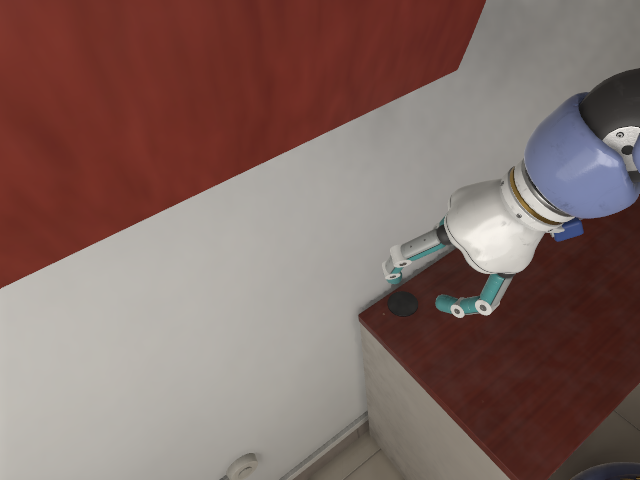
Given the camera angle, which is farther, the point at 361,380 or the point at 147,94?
the point at 361,380

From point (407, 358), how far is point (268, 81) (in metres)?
0.810

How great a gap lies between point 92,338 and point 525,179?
23.59 inches

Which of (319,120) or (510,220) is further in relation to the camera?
(510,220)

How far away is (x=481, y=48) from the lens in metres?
0.761

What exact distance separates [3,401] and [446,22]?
0.707 m

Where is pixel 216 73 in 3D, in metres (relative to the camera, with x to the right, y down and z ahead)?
(-0.041, -0.066, 0.166)

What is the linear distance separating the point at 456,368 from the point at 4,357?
77.1cm

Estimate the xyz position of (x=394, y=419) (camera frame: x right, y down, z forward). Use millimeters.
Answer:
(205, 493, 1161)

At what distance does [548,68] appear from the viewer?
3.035 feet

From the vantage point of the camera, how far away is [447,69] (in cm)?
26.8

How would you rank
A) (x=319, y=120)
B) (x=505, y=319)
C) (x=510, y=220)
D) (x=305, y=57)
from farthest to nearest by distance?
(x=505, y=319), (x=510, y=220), (x=319, y=120), (x=305, y=57)

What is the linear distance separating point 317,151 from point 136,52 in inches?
21.06

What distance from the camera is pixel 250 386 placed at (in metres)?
0.928

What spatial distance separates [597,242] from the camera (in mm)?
1059

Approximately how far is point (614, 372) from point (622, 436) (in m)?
0.830

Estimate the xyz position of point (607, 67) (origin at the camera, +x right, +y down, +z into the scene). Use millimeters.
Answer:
(737, -442, 1083)

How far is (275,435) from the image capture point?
113.0 cm

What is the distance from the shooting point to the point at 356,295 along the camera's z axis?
3.208 ft

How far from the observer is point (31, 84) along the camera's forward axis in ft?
0.428

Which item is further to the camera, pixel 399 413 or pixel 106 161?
pixel 399 413

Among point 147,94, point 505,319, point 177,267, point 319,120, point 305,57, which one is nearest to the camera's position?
point 147,94

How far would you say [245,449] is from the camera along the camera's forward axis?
107.4cm
